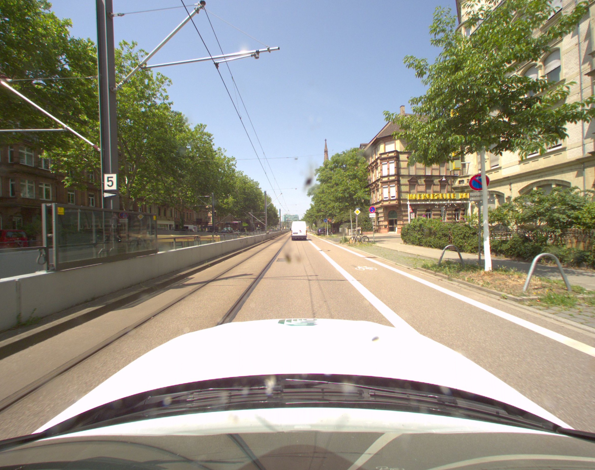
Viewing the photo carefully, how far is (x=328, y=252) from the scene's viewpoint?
15615mm

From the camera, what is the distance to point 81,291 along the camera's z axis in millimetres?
4690

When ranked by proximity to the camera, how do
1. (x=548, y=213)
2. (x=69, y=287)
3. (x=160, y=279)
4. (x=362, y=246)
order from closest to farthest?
(x=69, y=287), (x=160, y=279), (x=548, y=213), (x=362, y=246)

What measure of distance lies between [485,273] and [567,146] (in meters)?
12.3

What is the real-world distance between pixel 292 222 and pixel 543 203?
23753mm

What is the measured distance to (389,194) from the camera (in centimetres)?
3785

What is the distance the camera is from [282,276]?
7845mm

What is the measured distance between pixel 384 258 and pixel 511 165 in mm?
12242

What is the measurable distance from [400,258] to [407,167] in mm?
5956

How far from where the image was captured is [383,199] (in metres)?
38.5

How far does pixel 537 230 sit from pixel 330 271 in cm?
765

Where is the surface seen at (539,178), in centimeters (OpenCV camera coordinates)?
(1422, -327, 1423)

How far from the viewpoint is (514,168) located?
51.9 ft

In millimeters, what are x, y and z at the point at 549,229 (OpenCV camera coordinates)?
(8496, -197, 8251)

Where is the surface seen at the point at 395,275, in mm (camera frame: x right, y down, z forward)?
(3091, 1268, 7708)

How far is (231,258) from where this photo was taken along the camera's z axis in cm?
1304

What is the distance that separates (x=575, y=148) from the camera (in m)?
12.4

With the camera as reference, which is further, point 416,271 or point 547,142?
point 416,271

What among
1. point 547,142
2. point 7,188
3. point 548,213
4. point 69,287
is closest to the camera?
point 69,287

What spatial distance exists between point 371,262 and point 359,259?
91 centimetres

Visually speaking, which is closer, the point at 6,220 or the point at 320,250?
the point at 320,250

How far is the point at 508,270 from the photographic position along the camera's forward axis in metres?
6.97

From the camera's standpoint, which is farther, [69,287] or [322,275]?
[322,275]
